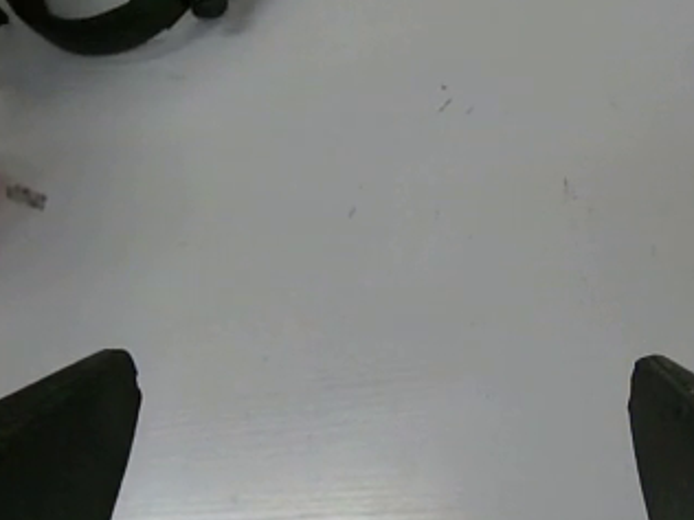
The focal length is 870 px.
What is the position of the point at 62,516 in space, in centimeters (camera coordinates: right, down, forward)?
(-3.9, 3.6, 12.2)

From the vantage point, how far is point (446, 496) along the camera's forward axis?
0.409 metres

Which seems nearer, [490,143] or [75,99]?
[490,143]

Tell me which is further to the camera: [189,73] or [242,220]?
[189,73]

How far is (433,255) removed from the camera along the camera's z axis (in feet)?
1.489

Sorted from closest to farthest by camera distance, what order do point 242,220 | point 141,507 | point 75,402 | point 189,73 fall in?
point 75,402
point 141,507
point 242,220
point 189,73

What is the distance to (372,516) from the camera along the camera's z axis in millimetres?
415

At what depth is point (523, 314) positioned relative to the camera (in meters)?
0.430

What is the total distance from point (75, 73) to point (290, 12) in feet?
0.471

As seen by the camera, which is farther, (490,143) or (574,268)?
(490,143)

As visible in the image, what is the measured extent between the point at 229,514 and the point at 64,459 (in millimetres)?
326

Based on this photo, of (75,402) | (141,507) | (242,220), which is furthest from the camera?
(242,220)

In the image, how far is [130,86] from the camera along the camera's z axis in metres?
0.544

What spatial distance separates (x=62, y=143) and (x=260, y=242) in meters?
0.152

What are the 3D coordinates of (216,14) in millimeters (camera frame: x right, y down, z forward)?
(-78, -147, 524)

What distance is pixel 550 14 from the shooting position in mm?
488

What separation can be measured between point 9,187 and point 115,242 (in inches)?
3.36

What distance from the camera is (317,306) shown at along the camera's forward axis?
0.460m

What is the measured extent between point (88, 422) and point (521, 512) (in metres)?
0.307

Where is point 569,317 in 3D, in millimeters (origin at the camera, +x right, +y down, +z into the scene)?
(111, 29, 424)

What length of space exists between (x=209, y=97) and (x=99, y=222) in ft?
0.323

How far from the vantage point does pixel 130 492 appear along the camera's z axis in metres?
0.450

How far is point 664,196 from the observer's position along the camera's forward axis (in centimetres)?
43.3
